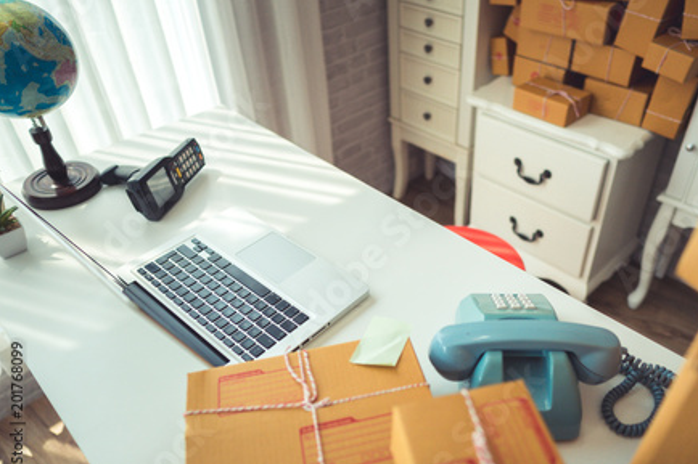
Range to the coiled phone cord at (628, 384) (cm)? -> Roughly 71.4 centimetres.
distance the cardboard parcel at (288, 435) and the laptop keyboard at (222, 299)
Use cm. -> approx 24.2 centimetres
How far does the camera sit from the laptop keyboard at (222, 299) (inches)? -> Its depth is about 31.9 inches.
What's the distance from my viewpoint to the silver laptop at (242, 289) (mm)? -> The camera is 820 millimetres from the silver laptop at (242, 289).
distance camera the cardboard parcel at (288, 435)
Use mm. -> Its depth is about 626 millimetres.
